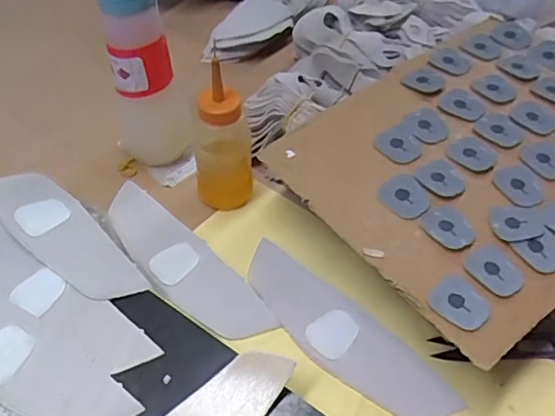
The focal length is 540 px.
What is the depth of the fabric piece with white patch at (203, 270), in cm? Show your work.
Edge pixels: (114, 198), (257, 334)
True size ≈ 17.0 cm
Apparent size = √((257 - 114)² + (334 - 198)²) = 197 px
Depth = focal length × true size / apparent size = 540 × 17.0 / 197 = 46.6 cm
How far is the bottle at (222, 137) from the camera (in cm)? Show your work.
Edge pixels: (215, 42), (225, 211)
True size ≈ 14.3 cm
Apparent size = √((225 - 215)² + (211 - 42)²) = 169 px
Depth = focal length × true size / apparent size = 540 × 14.3 / 169 = 45.7 cm
